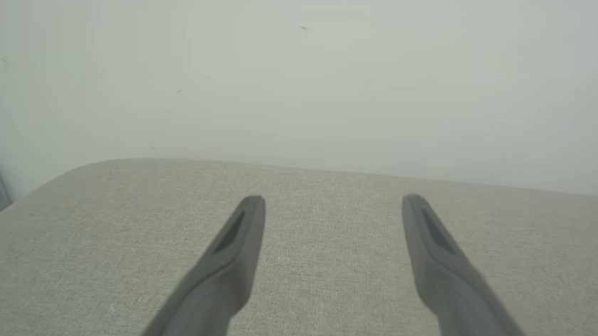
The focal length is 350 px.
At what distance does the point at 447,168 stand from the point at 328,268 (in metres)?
0.422

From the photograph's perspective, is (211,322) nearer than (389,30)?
Yes

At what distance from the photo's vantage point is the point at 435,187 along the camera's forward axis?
1.401 ft

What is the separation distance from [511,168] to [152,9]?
67.7cm

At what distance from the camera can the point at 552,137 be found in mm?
564

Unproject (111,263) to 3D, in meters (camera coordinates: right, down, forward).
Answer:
(-0.153, 0.079, 0.303)

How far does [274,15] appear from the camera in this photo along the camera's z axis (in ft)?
1.852

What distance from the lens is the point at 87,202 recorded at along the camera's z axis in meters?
0.397

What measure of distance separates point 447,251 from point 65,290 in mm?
297

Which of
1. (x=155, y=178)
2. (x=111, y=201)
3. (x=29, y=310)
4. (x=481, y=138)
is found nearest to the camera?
(x=29, y=310)

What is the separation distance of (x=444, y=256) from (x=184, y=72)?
2.056ft

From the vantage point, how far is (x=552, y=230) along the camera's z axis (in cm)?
33.7

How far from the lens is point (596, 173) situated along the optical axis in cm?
57.6

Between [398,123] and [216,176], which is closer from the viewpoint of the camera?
[216,176]

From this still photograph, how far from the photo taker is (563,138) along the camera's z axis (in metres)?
0.562

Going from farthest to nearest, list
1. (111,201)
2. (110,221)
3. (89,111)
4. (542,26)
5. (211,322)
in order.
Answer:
(89,111) > (542,26) > (111,201) > (110,221) > (211,322)

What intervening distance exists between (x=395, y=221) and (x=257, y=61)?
37.9 cm

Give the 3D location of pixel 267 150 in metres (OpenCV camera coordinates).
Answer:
(-0.058, -0.032, 0.665)

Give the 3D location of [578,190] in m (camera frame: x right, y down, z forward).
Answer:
(0.534, 0.042, 0.596)

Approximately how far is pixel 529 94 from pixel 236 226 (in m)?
0.619

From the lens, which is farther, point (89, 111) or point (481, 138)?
point (89, 111)

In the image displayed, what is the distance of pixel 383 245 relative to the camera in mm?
316

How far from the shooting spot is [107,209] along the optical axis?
38.0 cm
